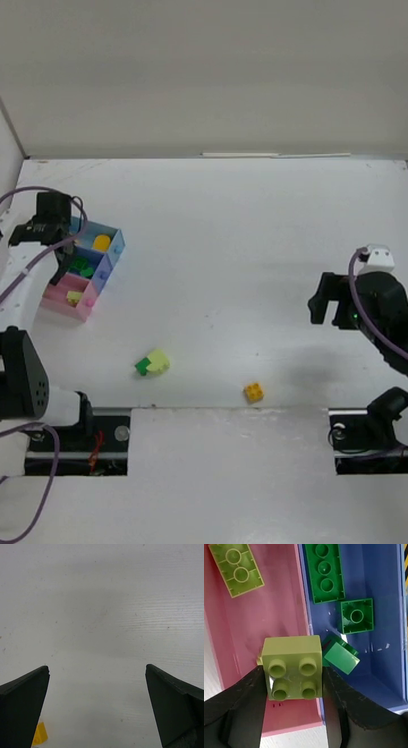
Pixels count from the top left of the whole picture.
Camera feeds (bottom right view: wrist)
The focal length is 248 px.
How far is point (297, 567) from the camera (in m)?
0.177
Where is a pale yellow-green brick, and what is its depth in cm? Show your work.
Position in the image: (291, 667)
Opposite edges: (288, 637), (291, 699)
Size in pixels = √((291 − 288)² + (699 − 637)²) = 62 px
True size ≈ 3.7 cm
Distance from the camera = focal length × true size ÷ size in pixels = 248 × 3.7 ÷ 62 = 14.8 cm
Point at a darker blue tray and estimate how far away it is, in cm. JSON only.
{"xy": [380, 565], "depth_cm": 21.0}
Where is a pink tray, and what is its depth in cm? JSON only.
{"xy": [270, 610], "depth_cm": 24.6}
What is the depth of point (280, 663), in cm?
13.3
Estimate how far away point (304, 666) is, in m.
0.138
